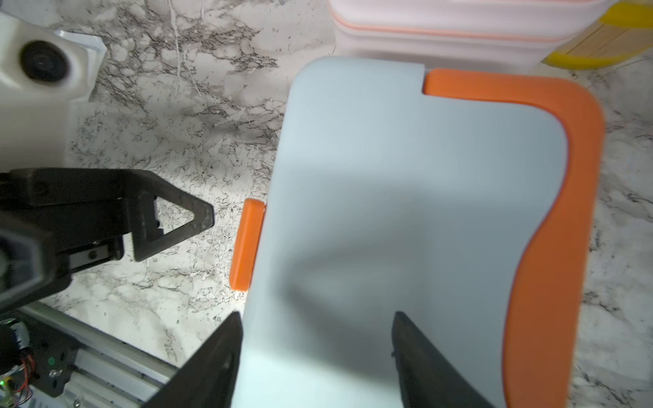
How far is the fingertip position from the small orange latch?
From the end effector fingertips to the small orange latch it is 5.7 centimetres.
